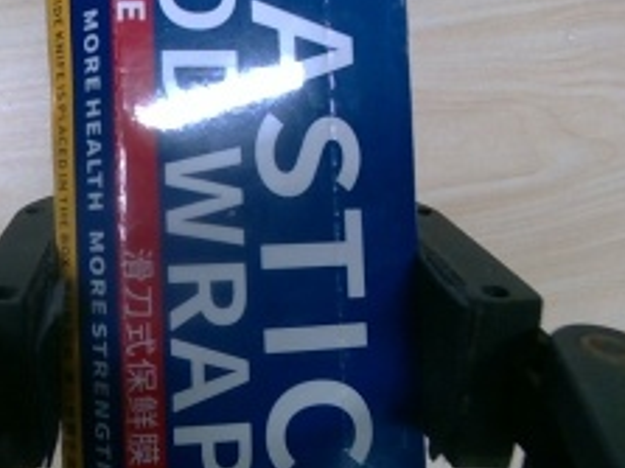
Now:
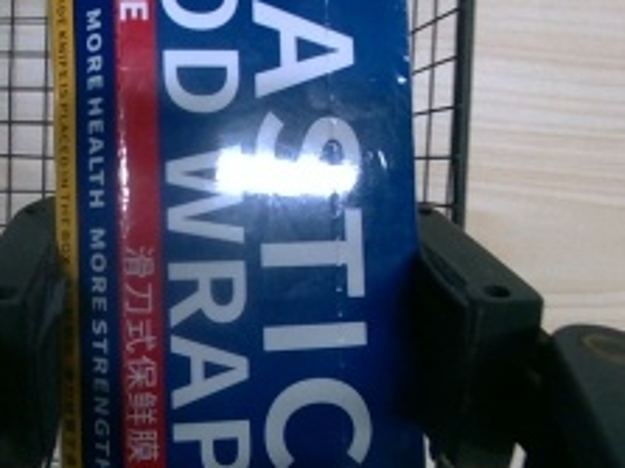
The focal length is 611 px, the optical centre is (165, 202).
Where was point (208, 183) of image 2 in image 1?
moved
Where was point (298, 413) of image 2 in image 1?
moved
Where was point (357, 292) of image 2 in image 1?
moved
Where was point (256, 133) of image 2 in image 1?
moved
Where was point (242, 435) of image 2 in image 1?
moved
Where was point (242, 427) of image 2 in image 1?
moved
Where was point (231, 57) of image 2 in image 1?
moved
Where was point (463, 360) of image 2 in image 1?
on the gripper
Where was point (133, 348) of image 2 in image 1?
moved
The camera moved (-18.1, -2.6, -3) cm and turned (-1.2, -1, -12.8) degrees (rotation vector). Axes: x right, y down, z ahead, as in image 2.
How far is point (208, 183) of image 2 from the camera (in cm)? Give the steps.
Match in image 1: it moved, so can't triangulate
Estimated depth ≈ 7.2 cm
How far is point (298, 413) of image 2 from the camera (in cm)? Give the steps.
Match in image 1: it moved, so can't triangulate
Estimated depth ≈ 7.2 cm
